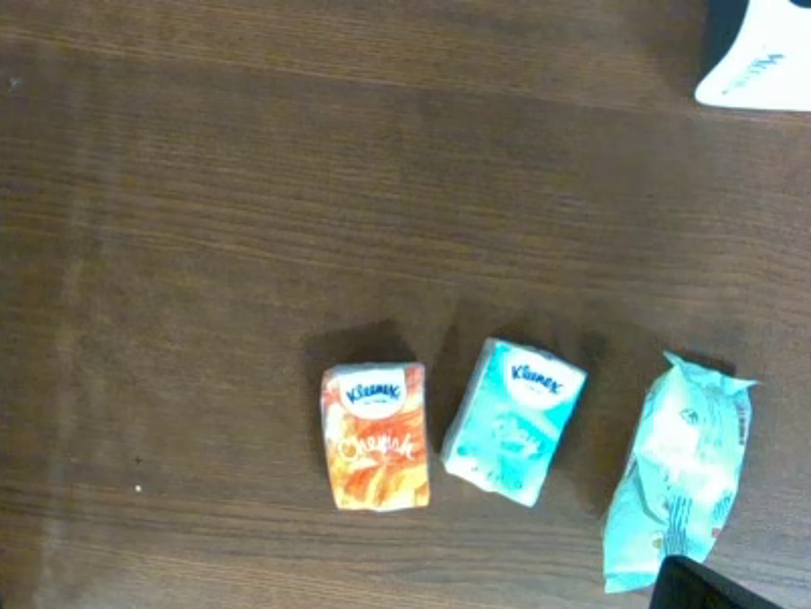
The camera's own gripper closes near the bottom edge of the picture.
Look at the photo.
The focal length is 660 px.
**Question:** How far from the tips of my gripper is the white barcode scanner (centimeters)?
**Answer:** approx. 35.1 centimeters

